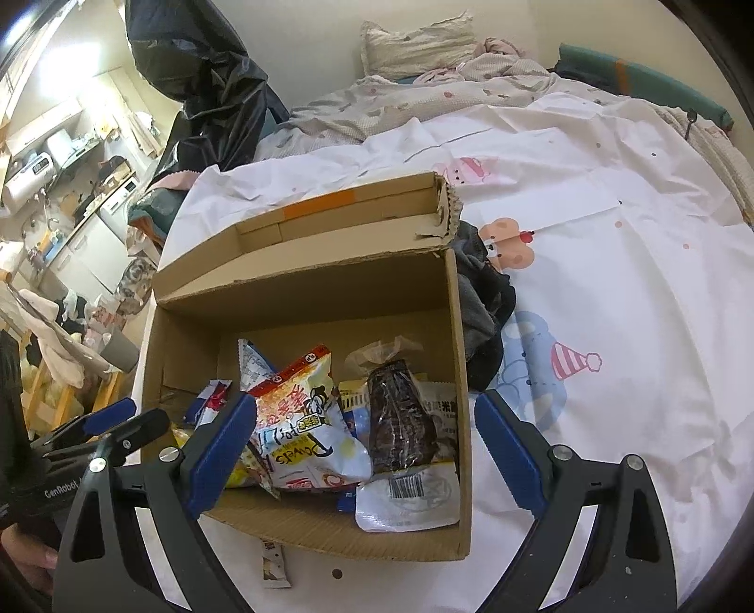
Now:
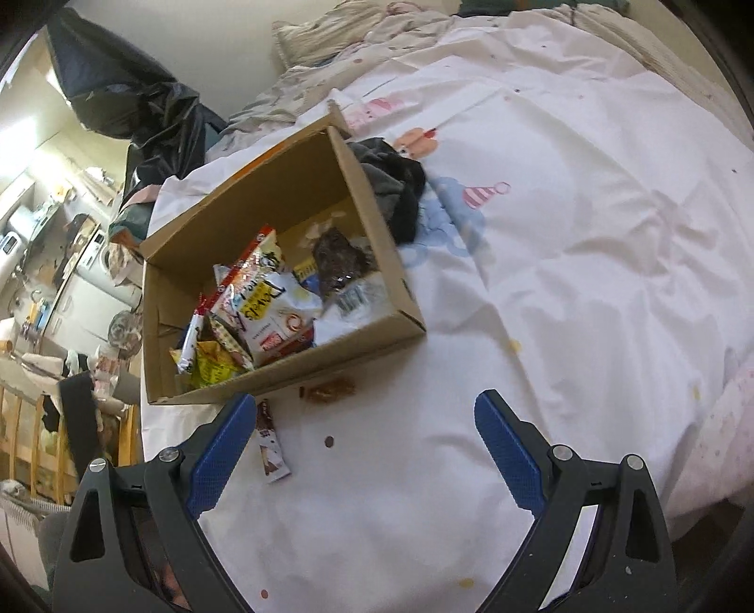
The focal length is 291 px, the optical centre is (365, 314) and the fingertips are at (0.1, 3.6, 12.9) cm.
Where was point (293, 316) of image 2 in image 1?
[334, 475]
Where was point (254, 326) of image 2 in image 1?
[283, 469]
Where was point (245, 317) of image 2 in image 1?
[276, 460]
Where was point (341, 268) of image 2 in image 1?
[403, 435]
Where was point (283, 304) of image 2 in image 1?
[326, 465]
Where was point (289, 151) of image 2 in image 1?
[388, 258]
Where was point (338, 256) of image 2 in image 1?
[401, 415]
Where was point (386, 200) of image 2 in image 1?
[470, 336]
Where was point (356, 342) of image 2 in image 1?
[399, 545]
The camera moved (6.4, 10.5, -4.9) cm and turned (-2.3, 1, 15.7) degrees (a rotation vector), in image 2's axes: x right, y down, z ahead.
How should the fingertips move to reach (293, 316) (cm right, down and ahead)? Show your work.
Match in image 1: (334, 475)
Lens distortion: too large to triangulate
Estimated depth: about 23.2 cm
Right of the camera = (x - centre x) * depth / focal length = (293 - 365) * 23.2 / 291 = -5.7 cm
Down from the camera = (y - centre y) * depth / focal length = (316 - 314) * 23.2 / 291 = 0.2 cm
From the fingertips = (right, down, depth) - fingertips = (-5.7, 0.2, 23.2) - (0.1, 3.6, 12.9) = (-5.8, -3.4, 10.3) cm
Between the fingers? no
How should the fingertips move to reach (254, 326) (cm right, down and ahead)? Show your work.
Match in image 1: (283, 469)
Lens distortion: too large to triangulate
Estimated depth: about 23.5 cm
Right of the camera: about -9.5 cm
Down from the camera: about 1.1 cm
From the fingertips = (right, down, depth) - fingertips = (-9.5, 1.1, 23.5) - (0.1, 3.6, 12.9) = (-9.6, -2.5, 10.6) cm
Between the fingers? no
